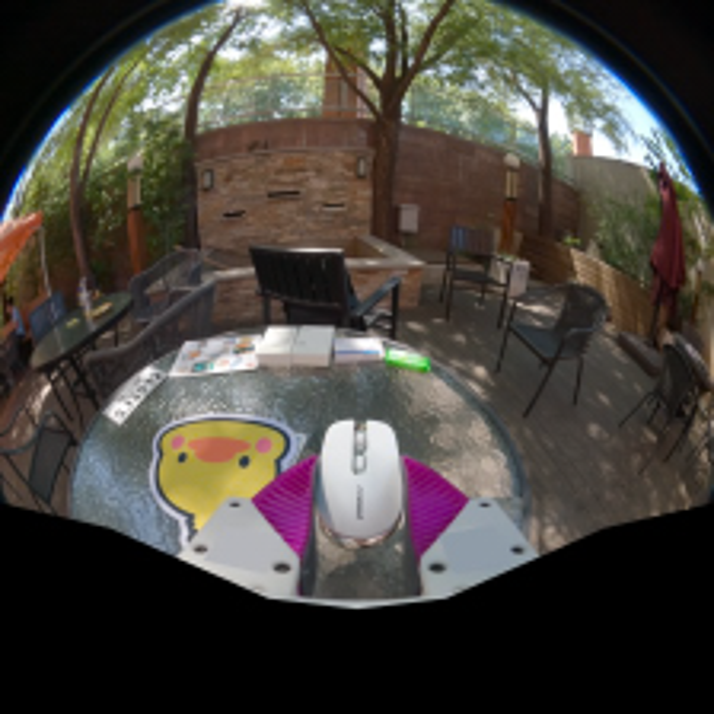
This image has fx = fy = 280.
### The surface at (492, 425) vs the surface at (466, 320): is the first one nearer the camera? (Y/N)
Y

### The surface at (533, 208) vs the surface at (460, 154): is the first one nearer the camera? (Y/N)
N

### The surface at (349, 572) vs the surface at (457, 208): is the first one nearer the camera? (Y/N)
Y

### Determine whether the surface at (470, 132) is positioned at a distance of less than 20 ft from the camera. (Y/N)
Y

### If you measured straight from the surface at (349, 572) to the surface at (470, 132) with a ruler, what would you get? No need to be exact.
19 ft

